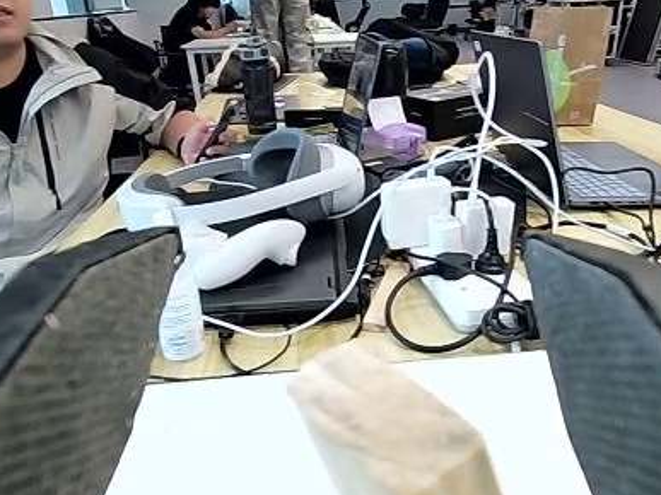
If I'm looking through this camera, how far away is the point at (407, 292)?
56.8 cm.
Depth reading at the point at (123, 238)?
8.8 cm.
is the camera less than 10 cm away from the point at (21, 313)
Yes.
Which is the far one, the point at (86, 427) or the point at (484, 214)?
The point at (484, 214).
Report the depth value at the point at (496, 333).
45.6 cm.
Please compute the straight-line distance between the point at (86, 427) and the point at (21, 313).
1.8 cm.
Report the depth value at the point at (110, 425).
7.8 cm.
